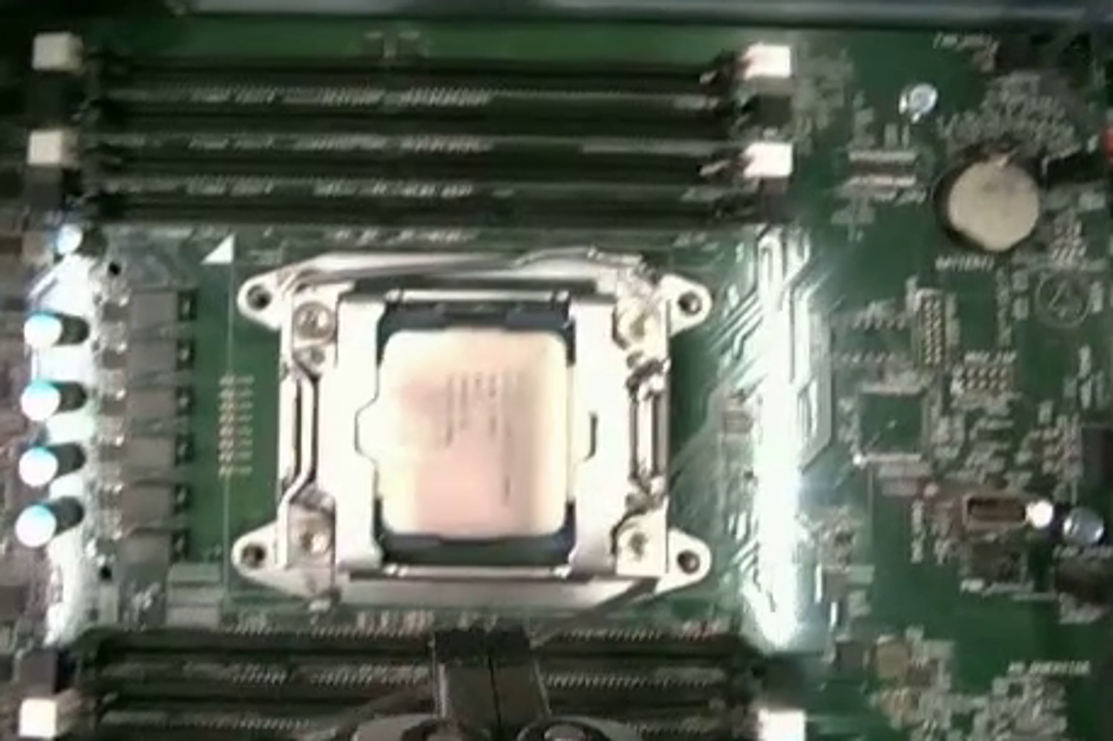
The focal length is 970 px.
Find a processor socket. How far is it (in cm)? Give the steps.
Location: (472, 397)
Opposite edges: (283, 430), (664, 430)
Size in pixels = 664 - 283 = 381 px
Physical size ~ 8.2 cm
Distance = focal length * physical size / size in pixels = 970 * 8.2 / 381 = 20.9 cm
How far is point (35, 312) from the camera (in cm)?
20.3
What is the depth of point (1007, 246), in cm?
20.8
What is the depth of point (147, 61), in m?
0.211
